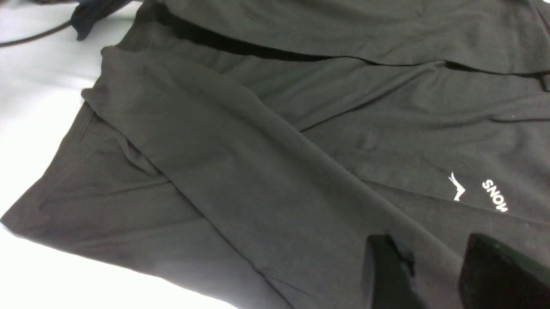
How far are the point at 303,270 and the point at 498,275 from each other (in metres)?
0.280

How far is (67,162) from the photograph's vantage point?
1.488ft

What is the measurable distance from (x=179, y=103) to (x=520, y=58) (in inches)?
15.06

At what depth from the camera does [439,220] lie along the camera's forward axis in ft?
1.186

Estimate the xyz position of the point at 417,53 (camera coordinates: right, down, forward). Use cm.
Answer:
(15.2, -12.2, 44.1)

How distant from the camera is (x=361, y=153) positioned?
0.402 m

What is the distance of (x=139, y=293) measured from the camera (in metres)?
0.378

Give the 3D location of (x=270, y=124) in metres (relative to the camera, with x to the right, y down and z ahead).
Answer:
(-0.014, -0.041, 0.428)

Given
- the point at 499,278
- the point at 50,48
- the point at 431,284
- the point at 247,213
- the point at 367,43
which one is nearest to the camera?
the point at 499,278

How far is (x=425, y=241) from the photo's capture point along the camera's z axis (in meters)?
0.355

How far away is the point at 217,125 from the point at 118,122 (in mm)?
123

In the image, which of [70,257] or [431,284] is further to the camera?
[70,257]

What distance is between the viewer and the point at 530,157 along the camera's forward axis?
1.230 feet

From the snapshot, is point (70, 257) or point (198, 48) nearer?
point (70, 257)

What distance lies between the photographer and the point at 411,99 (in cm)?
42.0

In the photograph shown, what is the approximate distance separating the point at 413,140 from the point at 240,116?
7.40 inches

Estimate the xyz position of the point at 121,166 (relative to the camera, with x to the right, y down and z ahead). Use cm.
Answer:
(-18.1, 0.6, 43.8)

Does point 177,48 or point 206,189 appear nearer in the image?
point 206,189

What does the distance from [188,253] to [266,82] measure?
0.695 feet

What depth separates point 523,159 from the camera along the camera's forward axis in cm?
37.5

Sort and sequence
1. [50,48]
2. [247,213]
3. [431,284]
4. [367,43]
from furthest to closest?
[50,48] → [367,43] → [247,213] → [431,284]

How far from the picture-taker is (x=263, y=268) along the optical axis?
36.6cm

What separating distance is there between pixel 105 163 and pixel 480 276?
0.427 meters
